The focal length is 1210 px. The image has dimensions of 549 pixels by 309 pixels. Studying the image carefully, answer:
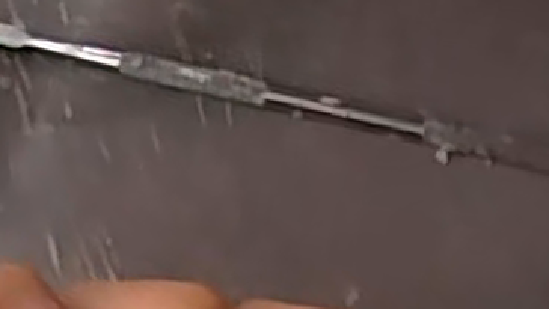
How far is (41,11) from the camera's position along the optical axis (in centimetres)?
25.4

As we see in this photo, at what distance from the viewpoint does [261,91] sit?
244 mm

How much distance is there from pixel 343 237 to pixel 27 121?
0.068 meters

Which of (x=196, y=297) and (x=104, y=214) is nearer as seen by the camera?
(x=196, y=297)

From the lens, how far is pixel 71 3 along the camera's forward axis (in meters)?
0.256

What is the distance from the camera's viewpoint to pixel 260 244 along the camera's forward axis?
0.781ft

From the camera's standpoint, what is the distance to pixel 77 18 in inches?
9.99

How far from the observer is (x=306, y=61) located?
0.251 m

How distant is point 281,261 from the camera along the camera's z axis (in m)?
0.236

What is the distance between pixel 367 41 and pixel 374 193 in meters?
0.034

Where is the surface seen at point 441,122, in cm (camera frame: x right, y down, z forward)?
(3.3, -0.6, 24.2)

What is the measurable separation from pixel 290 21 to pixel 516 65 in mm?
47

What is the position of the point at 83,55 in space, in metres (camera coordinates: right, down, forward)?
(-0.039, -0.021, 0.248)

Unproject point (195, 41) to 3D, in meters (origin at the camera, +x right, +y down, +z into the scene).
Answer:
(-0.017, -0.024, 0.253)

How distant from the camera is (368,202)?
0.788ft

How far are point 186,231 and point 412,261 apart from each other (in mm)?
45

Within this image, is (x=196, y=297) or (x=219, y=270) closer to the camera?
(x=196, y=297)

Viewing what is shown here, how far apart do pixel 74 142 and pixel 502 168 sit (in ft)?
0.282

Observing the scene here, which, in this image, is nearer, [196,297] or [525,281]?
[196,297]

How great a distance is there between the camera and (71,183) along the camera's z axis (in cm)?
24.1

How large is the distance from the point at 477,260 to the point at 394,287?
1.7 centimetres
